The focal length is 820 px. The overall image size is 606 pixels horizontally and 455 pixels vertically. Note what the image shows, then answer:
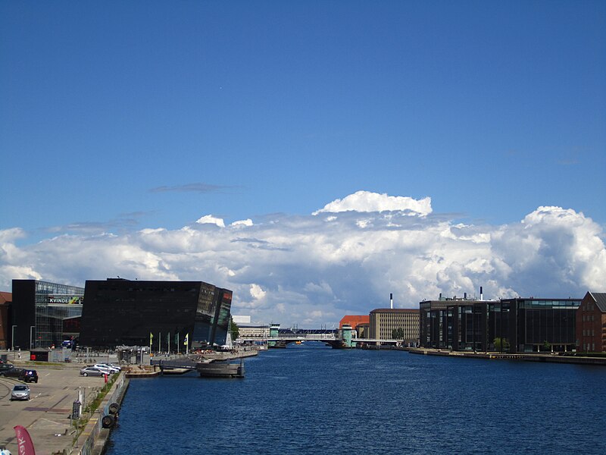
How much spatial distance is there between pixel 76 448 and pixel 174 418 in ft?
89.0

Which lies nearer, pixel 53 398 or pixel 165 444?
pixel 165 444

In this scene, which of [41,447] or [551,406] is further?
[551,406]

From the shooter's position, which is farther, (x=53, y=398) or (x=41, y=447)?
(x=53, y=398)

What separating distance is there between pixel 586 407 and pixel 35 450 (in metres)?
55.8

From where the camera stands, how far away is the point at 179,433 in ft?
192

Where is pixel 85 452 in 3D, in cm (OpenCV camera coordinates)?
(-1071, 1104, 4028)

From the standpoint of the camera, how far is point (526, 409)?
76750 mm

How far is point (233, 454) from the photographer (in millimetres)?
50219

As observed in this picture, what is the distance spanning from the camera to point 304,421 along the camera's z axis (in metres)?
66.4

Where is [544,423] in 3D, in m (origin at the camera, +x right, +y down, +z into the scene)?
(19.53, 15.85, 66.31)

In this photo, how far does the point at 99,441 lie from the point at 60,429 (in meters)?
2.81

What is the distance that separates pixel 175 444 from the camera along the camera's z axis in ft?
176

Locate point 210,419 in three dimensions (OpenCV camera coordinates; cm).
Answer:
(-751, 1566, 6681)

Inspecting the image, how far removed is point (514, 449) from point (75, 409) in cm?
2840

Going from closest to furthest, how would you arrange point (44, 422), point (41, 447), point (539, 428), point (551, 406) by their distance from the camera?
point (41, 447)
point (44, 422)
point (539, 428)
point (551, 406)

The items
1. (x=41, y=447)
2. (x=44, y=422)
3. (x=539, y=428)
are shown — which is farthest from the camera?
(x=539, y=428)

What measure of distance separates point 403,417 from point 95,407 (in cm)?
2579

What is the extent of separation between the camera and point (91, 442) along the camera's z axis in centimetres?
4447

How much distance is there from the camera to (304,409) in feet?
249

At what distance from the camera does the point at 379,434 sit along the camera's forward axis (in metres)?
59.5

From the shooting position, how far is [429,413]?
240 ft

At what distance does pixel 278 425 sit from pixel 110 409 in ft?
42.3
